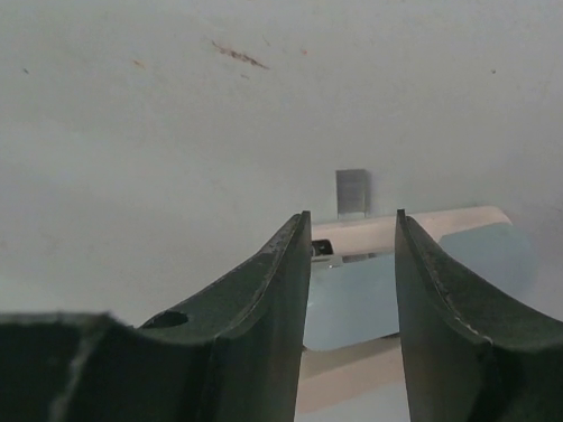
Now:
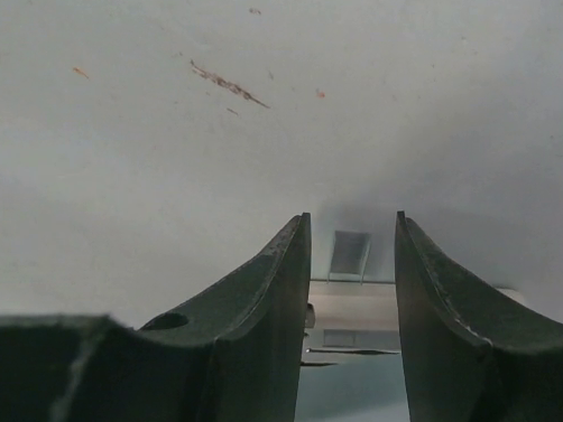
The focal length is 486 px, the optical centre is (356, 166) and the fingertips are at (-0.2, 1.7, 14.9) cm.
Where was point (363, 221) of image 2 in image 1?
[358, 158]
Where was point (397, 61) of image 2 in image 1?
[352, 17]
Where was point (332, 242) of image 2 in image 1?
[335, 183]
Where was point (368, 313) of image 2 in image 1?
[372, 241]
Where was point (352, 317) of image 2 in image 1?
[360, 246]
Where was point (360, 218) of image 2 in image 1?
[355, 156]
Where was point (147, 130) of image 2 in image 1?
[186, 103]
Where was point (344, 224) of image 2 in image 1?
[345, 164]
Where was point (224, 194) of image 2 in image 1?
[247, 150]
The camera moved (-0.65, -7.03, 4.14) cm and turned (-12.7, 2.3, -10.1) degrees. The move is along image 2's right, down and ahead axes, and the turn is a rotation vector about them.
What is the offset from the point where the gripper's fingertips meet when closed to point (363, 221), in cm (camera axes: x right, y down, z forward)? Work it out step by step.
In image 1: (358, 158)
Lens distortion: small
With the camera's turn undone = (358, 158) rotated by (12.7, -2.3, 10.1) degrees = (349, 47)
Parallax in y = 47 - 221 = -174 px
Pixels from centre = 47 - 166 = -119 px
Depth = (focal length * move down - pixels from centre * move ahead) / parallax = (486 * (-7.03) - (-119) * 4.14) / (-174) = (-3416.58 - (-492.66)) / (-174) = -2923.92 / (-174) = 16.8 cm
Right of the camera = (x - centre x) * depth / focal length = (363 - 356) * 16.8 / 486 = 0.2 cm
Down from the camera = (y - centre y) * depth / focal length = (221 - 166) * 16.8 / 486 = 1.9 cm
From the fingertips = (right, down, depth) - fingertips = (0.2, 1.9, 16.8) - (-0.2, 1.7, 14.9) = (0.4, 0.2, 1.9) cm
Between the fingers? maybe
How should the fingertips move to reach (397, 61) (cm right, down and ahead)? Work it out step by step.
In image 1: (352, 17)
Lens distortion: small
With the camera's turn undone = (352, 17) rotated by (12.7, -2.3, 10.1) degrees = (370, -111)
Parallax in y = -111 - 61 = -172 px
Pixels from centre = -111 - 166 = -277 px
Depth = (focal length * move down - pixels from centre * move ahead) / parallax = (486 * (-7.03) - (-277) * 4.14) / (-172) = (-3416.58 - (-1146.78)) / (-172) = -2269.8 / (-172) = 13.2 cm
Right of the camera = (x - centre x) * depth / focal length = (397 - 356) * 13.2 / 486 = 1.1 cm
Down from the camera = (y - centre y) * depth / focal length = (61 - 166) * 13.2 / 486 = -2.9 cm
From the fingertips = (right, down, depth) - fingertips = (1.1, -2.9, 13.2) - (-0.2, 1.7, 14.9) = (1.3, -4.6, -1.7) cm
Between the fingers? no
